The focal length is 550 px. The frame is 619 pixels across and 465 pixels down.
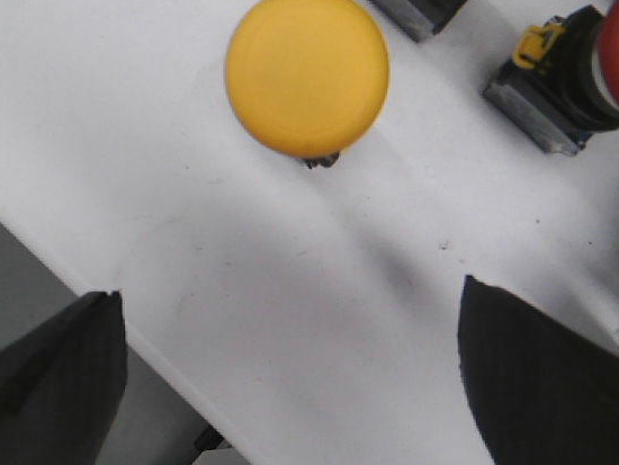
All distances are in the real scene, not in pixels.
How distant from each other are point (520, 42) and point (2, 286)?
94.4cm

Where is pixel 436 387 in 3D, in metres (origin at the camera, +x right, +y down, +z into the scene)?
(0.046, 0.057, 0.210)

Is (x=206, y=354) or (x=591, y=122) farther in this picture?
(x=206, y=354)

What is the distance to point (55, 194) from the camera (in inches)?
7.77

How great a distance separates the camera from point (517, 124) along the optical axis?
20.0 centimetres

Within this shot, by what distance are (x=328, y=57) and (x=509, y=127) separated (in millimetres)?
104

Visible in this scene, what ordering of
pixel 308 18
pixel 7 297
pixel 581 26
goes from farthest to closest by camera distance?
1. pixel 7 297
2. pixel 581 26
3. pixel 308 18

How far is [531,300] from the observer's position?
20.8 cm

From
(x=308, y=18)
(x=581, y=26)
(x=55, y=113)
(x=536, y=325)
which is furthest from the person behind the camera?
(x=55, y=113)

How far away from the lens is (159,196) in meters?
0.20

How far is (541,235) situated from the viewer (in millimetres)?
206

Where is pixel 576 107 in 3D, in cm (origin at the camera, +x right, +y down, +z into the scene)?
(7.6, -3.6, 15.8)

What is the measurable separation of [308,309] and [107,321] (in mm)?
108

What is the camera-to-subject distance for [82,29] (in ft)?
0.63

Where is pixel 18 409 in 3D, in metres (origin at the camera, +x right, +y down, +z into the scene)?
(-0.039, 0.023, 0.074)

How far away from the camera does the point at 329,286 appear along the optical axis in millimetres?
205

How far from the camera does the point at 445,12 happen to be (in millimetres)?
165

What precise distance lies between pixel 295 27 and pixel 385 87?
0.03 m

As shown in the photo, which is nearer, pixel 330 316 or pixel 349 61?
pixel 349 61

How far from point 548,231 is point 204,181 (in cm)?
12.7

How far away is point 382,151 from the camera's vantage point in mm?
201

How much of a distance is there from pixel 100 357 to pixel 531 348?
0.07m

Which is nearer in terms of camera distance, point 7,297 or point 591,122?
point 591,122
